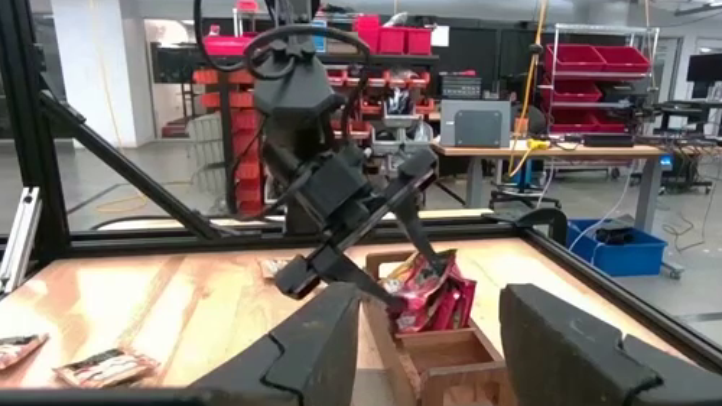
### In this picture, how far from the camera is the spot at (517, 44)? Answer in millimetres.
~4059 millimetres

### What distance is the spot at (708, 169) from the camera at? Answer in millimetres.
~4969 millimetres

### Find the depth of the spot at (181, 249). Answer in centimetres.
~72.1 centimetres

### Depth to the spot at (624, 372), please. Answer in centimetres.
~6.0 centimetres

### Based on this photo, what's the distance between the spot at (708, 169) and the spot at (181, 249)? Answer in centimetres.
~594.3 centimetres

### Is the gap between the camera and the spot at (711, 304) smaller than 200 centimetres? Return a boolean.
false

